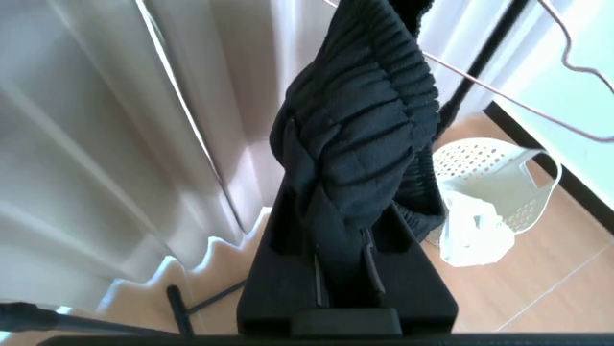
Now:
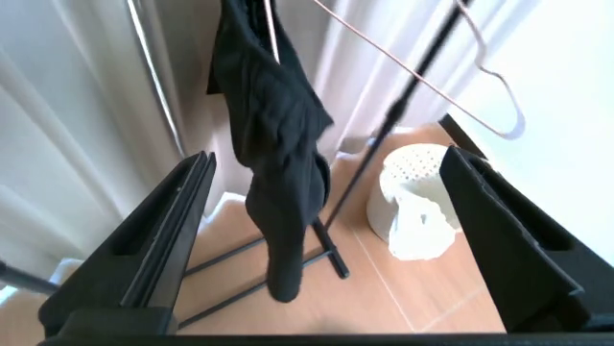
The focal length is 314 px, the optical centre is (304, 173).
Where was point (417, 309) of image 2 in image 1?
[476, 319]
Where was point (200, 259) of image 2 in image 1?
[244, 274]
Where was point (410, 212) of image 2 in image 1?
[462, 216]
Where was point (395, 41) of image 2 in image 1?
[434, 33]
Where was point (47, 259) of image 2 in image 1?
[101, 282]
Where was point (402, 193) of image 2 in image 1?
[450, 194]
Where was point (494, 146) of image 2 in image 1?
[551, 133]
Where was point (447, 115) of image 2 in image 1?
[492, 103]
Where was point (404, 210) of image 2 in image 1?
[455, 214]
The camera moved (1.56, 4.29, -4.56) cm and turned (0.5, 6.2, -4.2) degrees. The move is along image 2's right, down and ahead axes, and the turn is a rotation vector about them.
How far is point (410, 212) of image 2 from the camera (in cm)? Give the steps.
In image 1: (462, 216)
Lens distortion: small
Without the rotation = (462, 216) rotated by (-0.5, -6.2, 4.2) degrees = (418, 227)
Parallax in y = 227 − 212 = 15 px
Pixels from centre = 227 − 173 = 54 px
Depth = (focal length × move down − pixels from centre × move ahead) / parallax = (314 × 4.29 − 54 × (-4.56)) / 15 = (1347.06 − (-246.24)) / 15 = 1593.3 / 15 = 106.2 cm
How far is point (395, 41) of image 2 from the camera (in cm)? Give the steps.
In image 1: (434, 33)
Lens distortion: small
Without the rotation = (434, 33) rotated by (-0.5, -6.2, 4.2) degrees = (405, 50)
Parallax in x = 405 − 395 = 10 px
Pixels from centre = 405 − 304 = 101 px
Depth = (focal length × move right − pixels from centre × move ahead) / parallax = (314 × 1.56 − 101 × (-4.56)) / 10 = (489.84 − (-460.56)) / 10 = 950.4 / 10 = 95.0 cm
